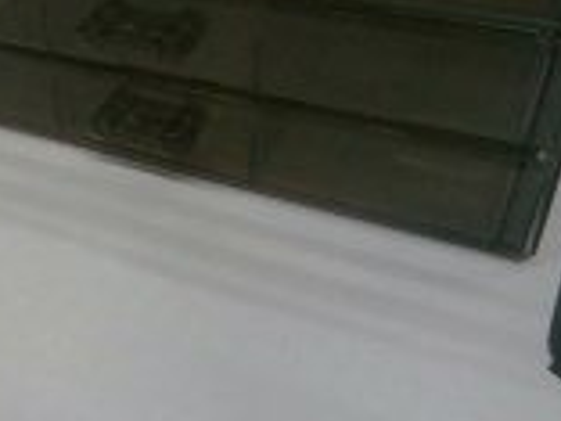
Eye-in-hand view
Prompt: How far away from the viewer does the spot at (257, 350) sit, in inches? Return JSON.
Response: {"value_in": 8.3}

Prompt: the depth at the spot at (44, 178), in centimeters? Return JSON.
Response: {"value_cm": 25.6}

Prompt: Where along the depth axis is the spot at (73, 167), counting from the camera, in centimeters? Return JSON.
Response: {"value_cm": 26.1}

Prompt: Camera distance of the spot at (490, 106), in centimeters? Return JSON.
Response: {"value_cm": 21.7}

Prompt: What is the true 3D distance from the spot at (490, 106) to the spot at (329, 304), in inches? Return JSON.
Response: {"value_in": 2.6}

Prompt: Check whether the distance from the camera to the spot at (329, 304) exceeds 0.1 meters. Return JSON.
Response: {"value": true}

